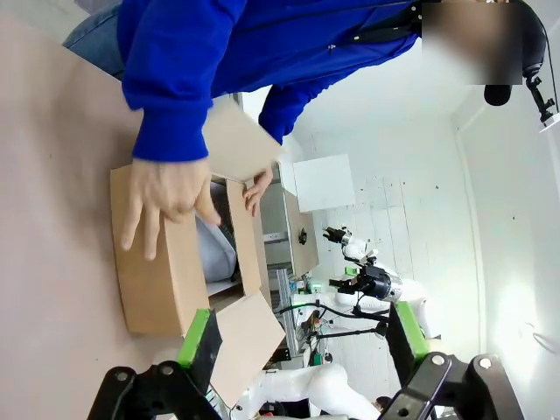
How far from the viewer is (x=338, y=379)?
2.822 ft

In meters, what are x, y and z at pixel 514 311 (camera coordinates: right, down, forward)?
(2.080, 0.860, 2.167)

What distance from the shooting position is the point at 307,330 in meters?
2.150

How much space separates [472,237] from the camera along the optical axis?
9.426 feet

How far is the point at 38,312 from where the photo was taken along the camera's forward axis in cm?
27.7

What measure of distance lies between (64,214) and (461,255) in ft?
11.082

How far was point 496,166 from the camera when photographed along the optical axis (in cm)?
221.4

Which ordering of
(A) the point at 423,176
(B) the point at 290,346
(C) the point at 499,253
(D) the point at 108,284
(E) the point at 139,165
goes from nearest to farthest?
(E) the point at 139,165, (D) the point at 108,284, (B) the point at 290,346, (C) the point at 499,253, (A) the point at 423,176

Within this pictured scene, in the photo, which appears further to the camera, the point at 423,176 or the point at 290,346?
the point at 423,176

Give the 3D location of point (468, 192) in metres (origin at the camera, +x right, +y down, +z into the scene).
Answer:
(1.942, -0.234, 2.868)

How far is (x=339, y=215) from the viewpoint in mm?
3284

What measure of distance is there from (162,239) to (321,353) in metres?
2.337

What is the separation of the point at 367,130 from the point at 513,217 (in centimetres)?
170.9

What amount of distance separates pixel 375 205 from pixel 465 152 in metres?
1.094

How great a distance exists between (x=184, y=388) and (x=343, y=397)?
0.893 metres

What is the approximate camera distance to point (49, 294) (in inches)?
11.76

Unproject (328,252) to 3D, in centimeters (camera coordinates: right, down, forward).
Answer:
(48.3, 37.4, 311.2)

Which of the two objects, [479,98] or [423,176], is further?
[423,176]

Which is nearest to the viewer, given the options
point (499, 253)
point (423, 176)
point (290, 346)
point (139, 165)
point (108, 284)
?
point (139, 165)

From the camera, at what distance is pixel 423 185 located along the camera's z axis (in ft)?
9.914

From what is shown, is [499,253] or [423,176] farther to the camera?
[423,176]

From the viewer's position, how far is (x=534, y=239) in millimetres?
1815

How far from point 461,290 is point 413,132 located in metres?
1.741
